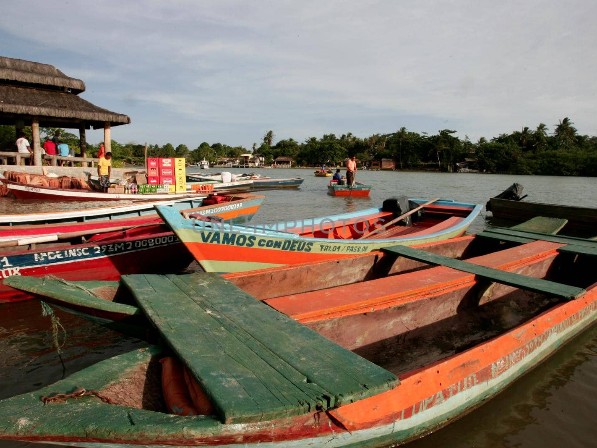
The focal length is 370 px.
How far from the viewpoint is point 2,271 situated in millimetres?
5091

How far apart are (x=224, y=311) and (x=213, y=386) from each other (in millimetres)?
1044

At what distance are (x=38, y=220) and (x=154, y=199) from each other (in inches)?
129

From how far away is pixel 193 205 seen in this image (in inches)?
401

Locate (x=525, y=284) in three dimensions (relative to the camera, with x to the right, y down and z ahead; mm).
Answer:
(2371, 638, 3982)

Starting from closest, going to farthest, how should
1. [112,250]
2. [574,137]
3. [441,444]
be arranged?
[441,444], [112,250], [574,137]

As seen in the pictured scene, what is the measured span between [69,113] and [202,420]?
16361 mm

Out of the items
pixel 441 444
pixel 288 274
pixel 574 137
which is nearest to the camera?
pixel 441 444

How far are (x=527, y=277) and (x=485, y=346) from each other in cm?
184

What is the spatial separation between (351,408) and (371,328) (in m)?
1.64

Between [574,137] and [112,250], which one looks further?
[574,137]

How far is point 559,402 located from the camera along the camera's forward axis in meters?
3.47

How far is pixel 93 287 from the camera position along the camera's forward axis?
339cm

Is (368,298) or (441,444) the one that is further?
(368,298)

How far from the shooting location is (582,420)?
3249mm

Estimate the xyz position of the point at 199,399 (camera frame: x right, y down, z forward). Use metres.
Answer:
(-0.57, 1.01, 2.12)

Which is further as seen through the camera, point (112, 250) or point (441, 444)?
point (112, 250)

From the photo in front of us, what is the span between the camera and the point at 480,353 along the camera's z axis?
2832 mm

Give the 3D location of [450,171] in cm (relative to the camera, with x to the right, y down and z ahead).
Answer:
(2767, -954, 6875)

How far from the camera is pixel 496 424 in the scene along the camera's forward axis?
3151mm

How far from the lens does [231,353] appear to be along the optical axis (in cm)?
238

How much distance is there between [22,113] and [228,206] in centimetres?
1038

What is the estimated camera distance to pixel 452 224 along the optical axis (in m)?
7.62
